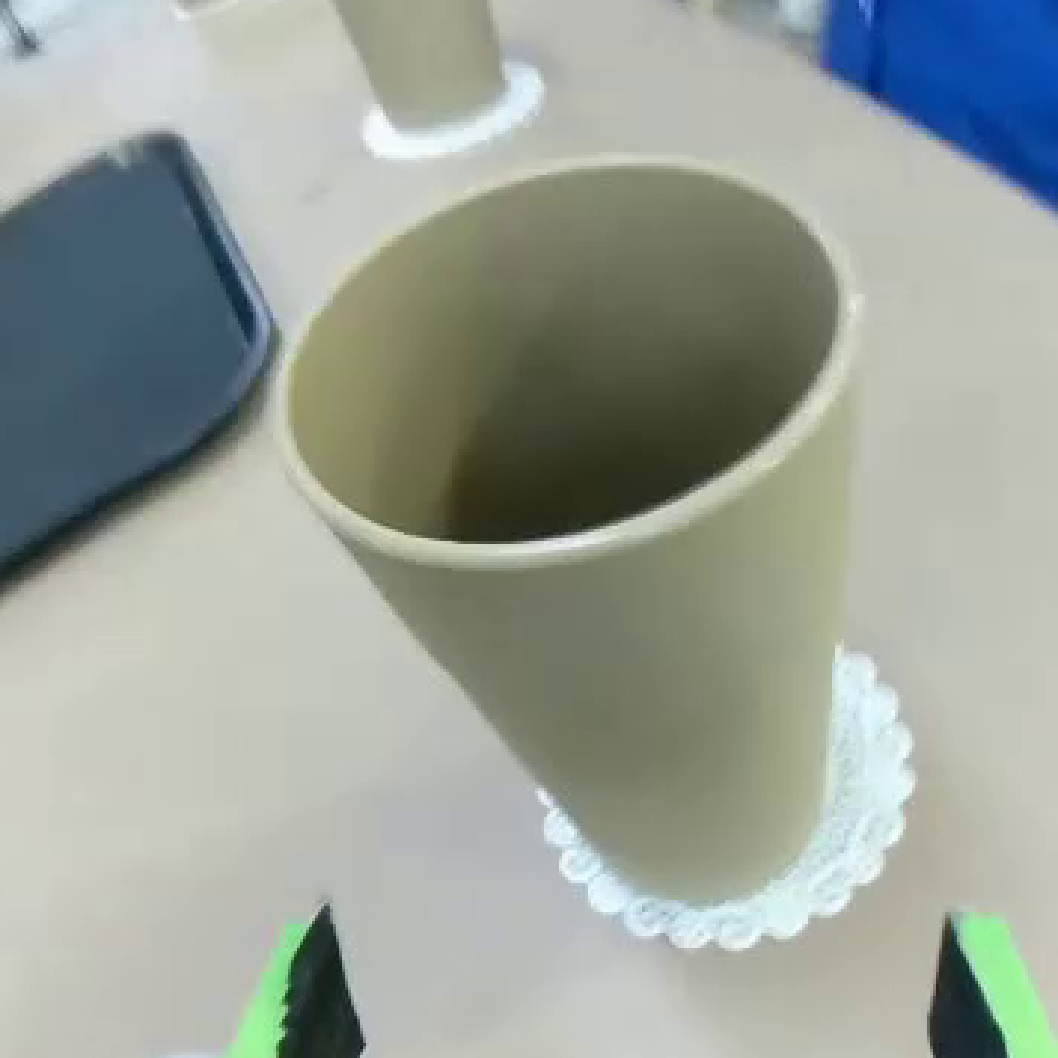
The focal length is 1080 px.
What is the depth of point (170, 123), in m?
0.596
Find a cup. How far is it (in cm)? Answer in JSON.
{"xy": [563, 408], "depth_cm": 20.8}
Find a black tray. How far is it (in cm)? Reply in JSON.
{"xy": [87, 340], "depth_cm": 46.0}
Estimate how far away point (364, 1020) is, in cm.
26.1
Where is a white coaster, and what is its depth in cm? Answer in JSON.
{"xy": [872, 780], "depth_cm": 26.7}
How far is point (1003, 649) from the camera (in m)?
0.280
